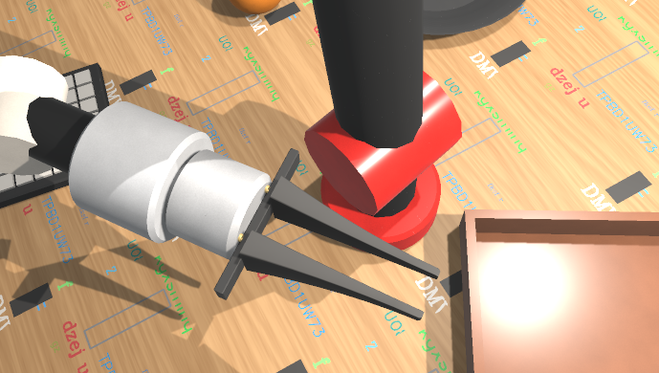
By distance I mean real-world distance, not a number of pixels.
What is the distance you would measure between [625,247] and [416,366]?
208 millimetres

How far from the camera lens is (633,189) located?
56.4 centimetres

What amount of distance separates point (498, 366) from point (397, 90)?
25.8 cm

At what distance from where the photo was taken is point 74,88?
634mm

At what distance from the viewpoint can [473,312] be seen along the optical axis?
488mm

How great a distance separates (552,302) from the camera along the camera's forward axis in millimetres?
521

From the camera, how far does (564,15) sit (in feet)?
2.14

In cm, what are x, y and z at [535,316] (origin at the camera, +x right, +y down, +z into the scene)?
(17.0, 10.7, 51.7)

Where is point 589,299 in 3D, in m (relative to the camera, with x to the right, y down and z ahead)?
(0.216, 0.094, 0.521)

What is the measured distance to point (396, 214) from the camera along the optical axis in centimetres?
52.9

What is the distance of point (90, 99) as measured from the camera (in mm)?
623

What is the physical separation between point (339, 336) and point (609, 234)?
0.25 meters

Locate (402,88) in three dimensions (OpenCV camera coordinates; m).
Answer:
(0.044, -0.060, 0.377)

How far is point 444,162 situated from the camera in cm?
58.7

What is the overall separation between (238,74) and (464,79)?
233 mm

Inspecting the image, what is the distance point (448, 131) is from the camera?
1.465 feet
